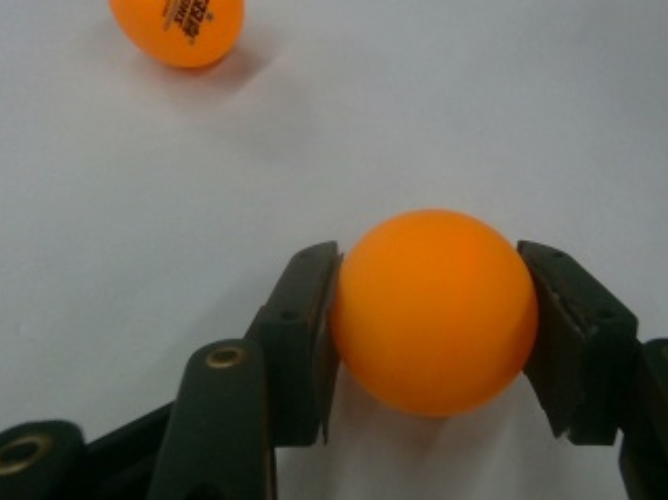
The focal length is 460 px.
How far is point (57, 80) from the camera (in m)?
0.148
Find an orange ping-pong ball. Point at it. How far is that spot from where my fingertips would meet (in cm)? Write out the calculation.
Where the fingertips would meet: at (422, 281), depth ~ 11.4 cm
Orange ping-pong ball: at (434, 310), depth ~ 6.5 cm
Forward = object depth - fingertip depth = 6.5 - 11.4 = -4.9 cm
Right of the fingertips ~ -0.2 cm
Down from the fingertips ~ 0.1 cm
Total distance = sqrt(forward**2 + right**2 + down**2) = sqrt((-4.9)**2 + (-0.2)**2 + 0.1**2) = 4.9 cm
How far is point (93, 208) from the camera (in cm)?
12.5
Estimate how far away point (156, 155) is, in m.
0.137
